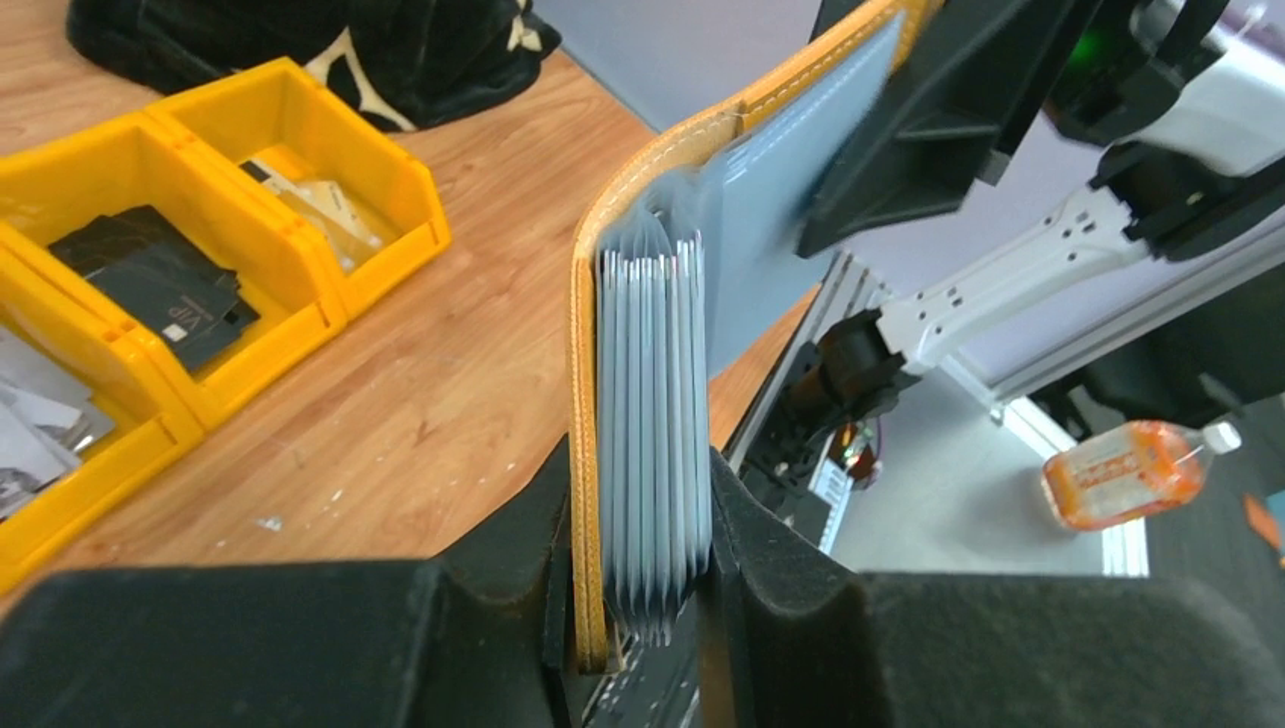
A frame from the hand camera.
The orange bottle is the target; the vertical direction the black wallet needs to travel in the image is down.
If the robot picked up the orange bottle, it would carry it to the black wallet by moving it to the left in the frame.
The depth of the orange bottle relative to the black wallet, from the camera's perspective: farther.
